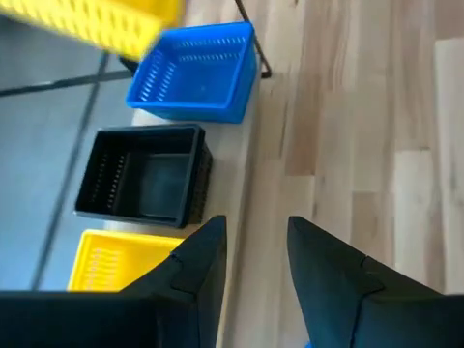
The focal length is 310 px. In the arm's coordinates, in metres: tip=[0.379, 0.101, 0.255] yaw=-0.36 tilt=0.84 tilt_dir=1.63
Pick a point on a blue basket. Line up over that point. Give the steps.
Blue basket: pixel (193, 74)
Going straight down, the gripper lands at: (348, 283)
Offset right in the image ~ -0.173 m
Offset up in the image ~ 0.295 m
Image right, in the arm's axes = (cos(yaw), sin(yaw)) = (cos(-0.36), sin(-0.36)) = (0.936, -0.352)
Image up, in the arm's axes = (-sin(yaw), cos(yaw)) = (0.352, 0.936)
Move = offset right * image right + offset up * image up = -0.173 * (0.936, -0.352) + 0.295 * (0.352, 0.936) = (-0.058, 0.337) m
Goal = tip + move = (0.379, 0.101) + (-0.058, 0.337) = (0.321, 0.438) m
Length of the move = sqrt((-0.058)**2 + 0.337**2) = 0.342 m
Already lined up (within 0.02 m)? 0.342 >= 0.02, so no
